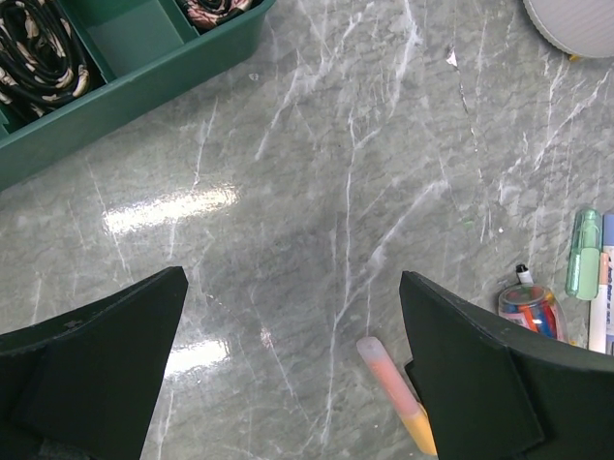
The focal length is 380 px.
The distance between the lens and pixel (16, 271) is 10.9 inches.
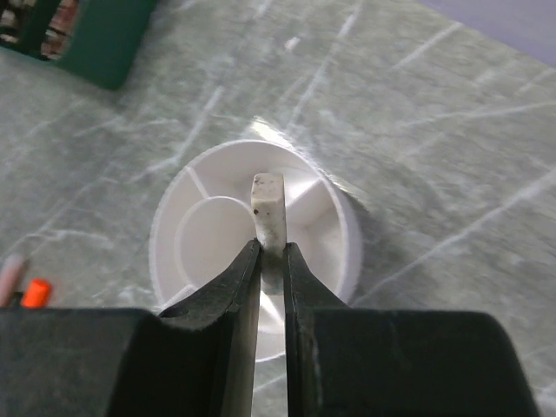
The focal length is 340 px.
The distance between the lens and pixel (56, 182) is 17.8 inches.
